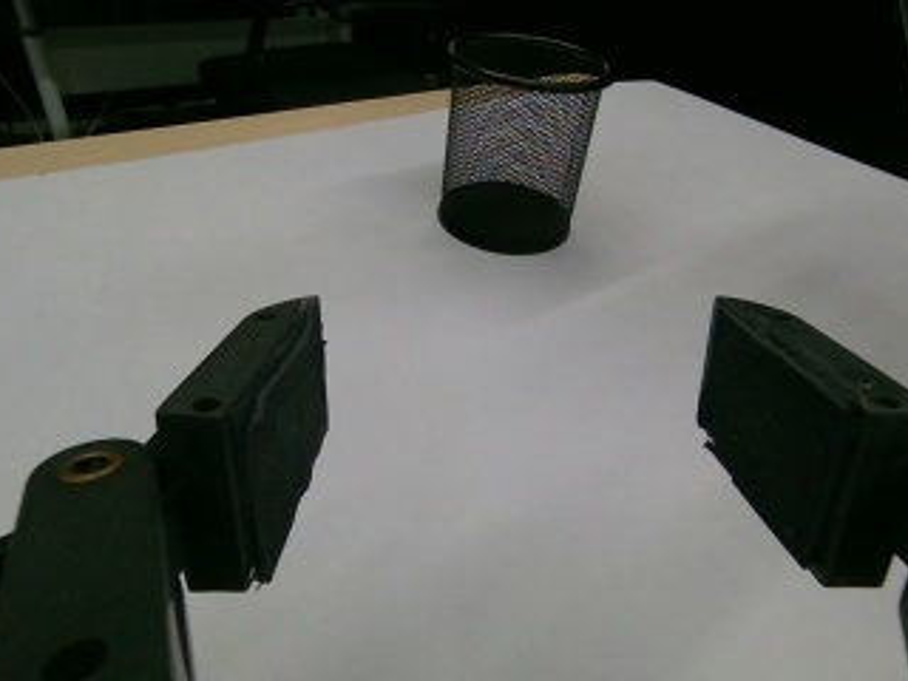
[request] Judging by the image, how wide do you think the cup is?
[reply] A gripper closing on the cup needs an opening of about 7.6cm.
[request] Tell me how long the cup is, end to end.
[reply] Based on the photo, the length of the cup is estimated at 12.7cm.
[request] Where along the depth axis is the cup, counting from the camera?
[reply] The range from the camera to the cup is 34.1cm.
